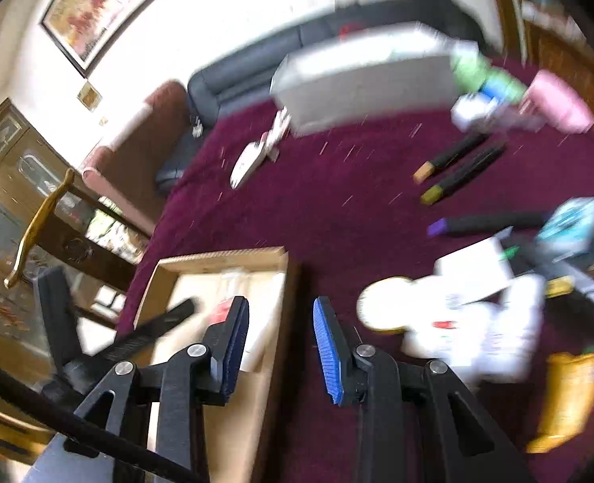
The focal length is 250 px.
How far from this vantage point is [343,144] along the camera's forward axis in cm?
34.3

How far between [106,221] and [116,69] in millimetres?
1332

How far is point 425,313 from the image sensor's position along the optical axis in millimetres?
154

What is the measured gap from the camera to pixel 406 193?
0.255m

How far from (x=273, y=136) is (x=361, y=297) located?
32.0 cm

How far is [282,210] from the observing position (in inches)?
12.58

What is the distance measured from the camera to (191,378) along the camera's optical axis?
0.061 meters

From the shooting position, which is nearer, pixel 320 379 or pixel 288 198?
pixel 320 379

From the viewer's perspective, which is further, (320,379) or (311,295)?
(311,295)

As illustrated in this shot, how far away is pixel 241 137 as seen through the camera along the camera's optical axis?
0.480 m

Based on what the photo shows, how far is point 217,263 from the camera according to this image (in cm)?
27.0

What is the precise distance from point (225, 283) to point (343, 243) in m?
0.144

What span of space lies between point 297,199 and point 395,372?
275 mm

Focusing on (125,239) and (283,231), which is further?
(125,239)

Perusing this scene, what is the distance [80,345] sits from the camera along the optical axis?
133 millimetres

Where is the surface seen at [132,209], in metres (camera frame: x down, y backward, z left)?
(-0.175, -1.116, 0.890)

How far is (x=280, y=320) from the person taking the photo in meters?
0.201

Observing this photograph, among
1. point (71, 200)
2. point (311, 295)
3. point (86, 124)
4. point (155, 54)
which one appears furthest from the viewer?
point (71, 200)

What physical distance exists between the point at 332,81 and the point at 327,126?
0.277 ft

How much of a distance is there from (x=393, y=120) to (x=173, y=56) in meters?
1.739

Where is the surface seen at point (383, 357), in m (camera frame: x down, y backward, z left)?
(0.038, -0.072, -0.029)

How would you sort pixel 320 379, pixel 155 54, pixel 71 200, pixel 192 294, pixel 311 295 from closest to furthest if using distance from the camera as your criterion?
pixel 320 379 < pixel 311 295 < pixel 192 294 < pixel 155 54 < pixel 71 200

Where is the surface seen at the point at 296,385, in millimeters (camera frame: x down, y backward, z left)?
(129, -195, -2)
